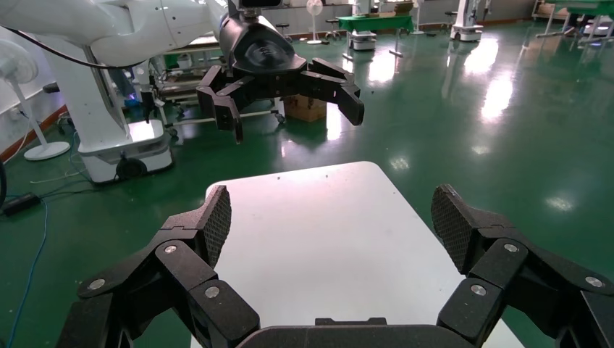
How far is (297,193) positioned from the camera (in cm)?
85.6

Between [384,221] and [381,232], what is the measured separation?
40 millimetres

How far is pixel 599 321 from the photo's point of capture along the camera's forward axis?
0.259ft

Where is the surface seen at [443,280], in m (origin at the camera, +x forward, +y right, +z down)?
(0.599, 0.256, 0.197)

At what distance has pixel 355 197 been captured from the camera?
83.4cm

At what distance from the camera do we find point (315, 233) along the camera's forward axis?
73.4 cm

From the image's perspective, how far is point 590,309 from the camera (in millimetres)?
80

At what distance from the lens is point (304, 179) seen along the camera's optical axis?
91.1 cm

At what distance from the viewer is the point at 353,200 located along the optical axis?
827 millimetres

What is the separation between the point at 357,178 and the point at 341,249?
27.4 centimetres

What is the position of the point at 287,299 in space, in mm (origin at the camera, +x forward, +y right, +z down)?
(582, -41, 224)

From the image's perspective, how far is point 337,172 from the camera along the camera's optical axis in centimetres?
93.6

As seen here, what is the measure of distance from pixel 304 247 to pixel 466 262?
0.594 meters
